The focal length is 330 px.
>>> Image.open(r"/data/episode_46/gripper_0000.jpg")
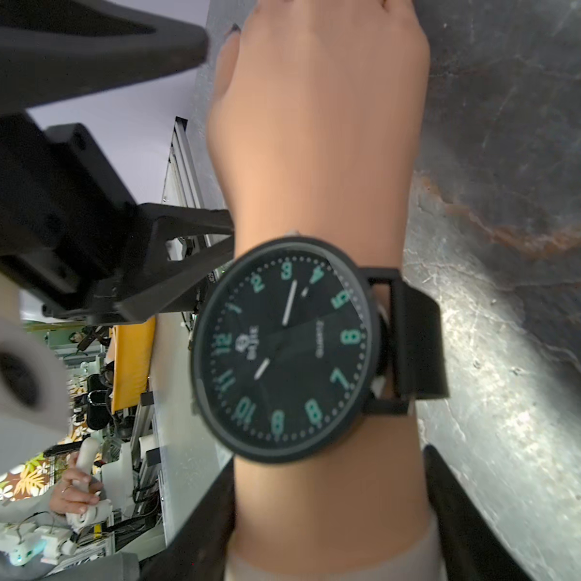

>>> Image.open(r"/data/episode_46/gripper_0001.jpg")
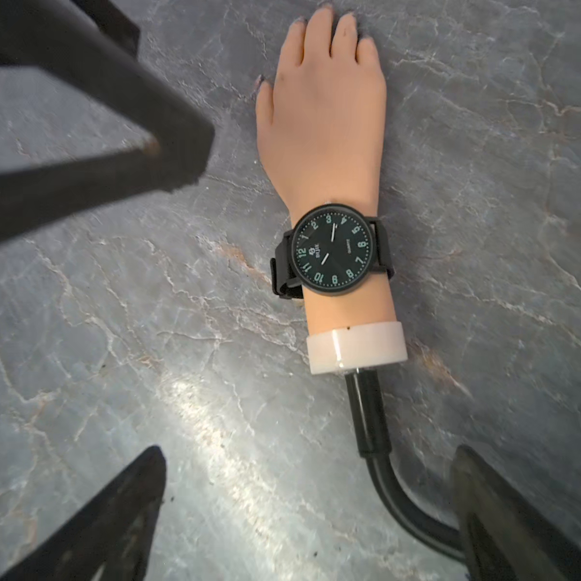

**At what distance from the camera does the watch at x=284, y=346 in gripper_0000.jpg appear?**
73mm

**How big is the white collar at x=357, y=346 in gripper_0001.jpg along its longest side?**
44mm

